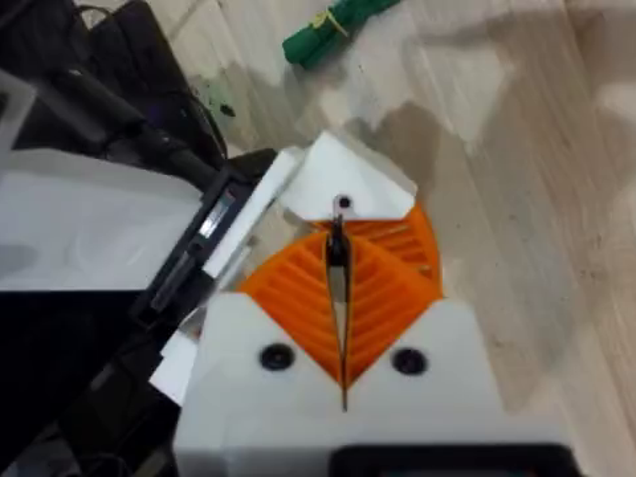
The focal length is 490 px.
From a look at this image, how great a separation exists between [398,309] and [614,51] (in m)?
0.258

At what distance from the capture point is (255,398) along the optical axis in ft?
0.427

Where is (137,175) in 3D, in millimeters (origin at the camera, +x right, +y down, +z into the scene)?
(-73, -26, 199)

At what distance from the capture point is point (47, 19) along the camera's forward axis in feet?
1.463

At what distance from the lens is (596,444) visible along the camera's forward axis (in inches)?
15.68

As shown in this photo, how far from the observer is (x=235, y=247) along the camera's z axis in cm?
22.3

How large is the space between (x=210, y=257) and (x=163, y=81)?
25.0 cm

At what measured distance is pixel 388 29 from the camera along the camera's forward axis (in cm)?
34.7

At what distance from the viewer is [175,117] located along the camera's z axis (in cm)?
41.8

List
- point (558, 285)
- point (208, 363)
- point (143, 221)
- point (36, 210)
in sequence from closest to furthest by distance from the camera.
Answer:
point (208, 363), point (36, 210), point (143, 221), point (558, 285)

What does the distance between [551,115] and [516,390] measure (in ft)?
0.748

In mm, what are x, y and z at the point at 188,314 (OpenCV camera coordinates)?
(-68, 40, 258)

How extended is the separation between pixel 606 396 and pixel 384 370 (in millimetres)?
334

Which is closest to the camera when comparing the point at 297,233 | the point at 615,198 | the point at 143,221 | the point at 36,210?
the point at 36,210

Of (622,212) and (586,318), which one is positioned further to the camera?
(586,318)

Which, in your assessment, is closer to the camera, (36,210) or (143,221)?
(36,210)

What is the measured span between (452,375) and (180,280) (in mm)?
144

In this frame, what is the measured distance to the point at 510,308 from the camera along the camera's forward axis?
0.385 metres

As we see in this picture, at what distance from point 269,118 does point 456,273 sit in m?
0.200

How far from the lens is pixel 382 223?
0.220 m

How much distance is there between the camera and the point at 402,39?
34.6 centimetres

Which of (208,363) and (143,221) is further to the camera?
(143,221)

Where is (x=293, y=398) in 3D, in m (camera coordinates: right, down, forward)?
(-0.007, 0.043, 0.130)
